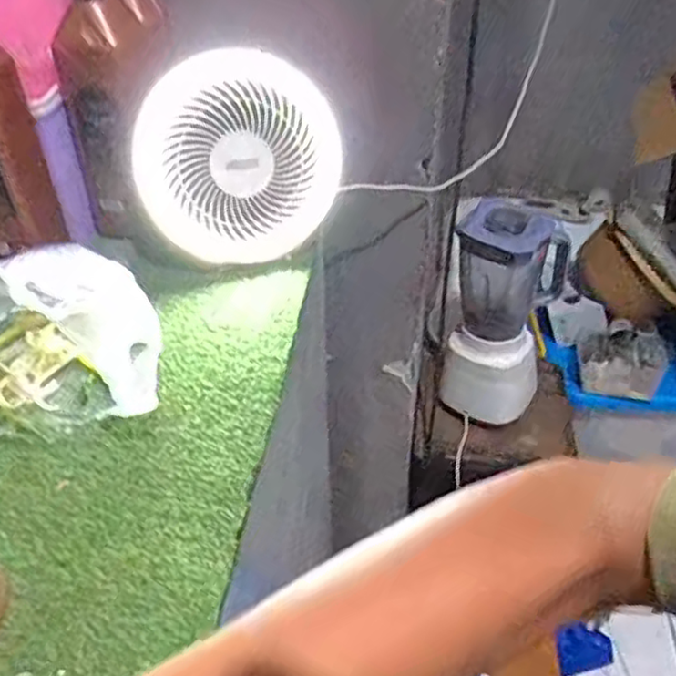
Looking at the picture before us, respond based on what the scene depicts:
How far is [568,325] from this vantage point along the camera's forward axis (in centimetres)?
138.0

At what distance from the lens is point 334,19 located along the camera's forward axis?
94.1cm

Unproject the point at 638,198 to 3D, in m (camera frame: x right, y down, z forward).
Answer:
(0.594, -0.277, 1.350)

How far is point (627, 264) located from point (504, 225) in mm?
389

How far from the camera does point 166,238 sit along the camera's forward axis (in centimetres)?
66.2

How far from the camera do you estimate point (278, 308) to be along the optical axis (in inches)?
25.09

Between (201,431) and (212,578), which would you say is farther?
(201,431)

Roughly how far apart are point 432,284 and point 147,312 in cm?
59.9

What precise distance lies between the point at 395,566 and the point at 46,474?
323 mm

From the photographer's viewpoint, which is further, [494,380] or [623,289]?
[623,289]

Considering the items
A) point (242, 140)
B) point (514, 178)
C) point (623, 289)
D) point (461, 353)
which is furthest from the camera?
point (514, 178)

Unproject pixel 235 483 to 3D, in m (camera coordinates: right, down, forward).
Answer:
(-0.071, 0.100, 0.471)

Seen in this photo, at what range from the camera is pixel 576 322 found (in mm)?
1371

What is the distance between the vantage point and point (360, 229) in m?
0.977

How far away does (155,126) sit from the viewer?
24.14 inches

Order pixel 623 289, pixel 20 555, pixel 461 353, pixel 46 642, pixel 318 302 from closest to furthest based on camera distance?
pixel 46 642 → pixel 20 555 → pixel 318 302 → pixel 461 353 → pixel 623 289

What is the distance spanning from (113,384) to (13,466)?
9.9 cm

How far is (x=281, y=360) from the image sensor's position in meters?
0.576

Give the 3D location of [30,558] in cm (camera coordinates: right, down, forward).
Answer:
(-19.2, 13.8, 42.7)

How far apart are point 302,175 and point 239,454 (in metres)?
0.283

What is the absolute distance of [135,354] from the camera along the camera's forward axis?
0.505 m

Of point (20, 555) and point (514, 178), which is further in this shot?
point (514, 178)

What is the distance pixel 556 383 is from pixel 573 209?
145.3 cm
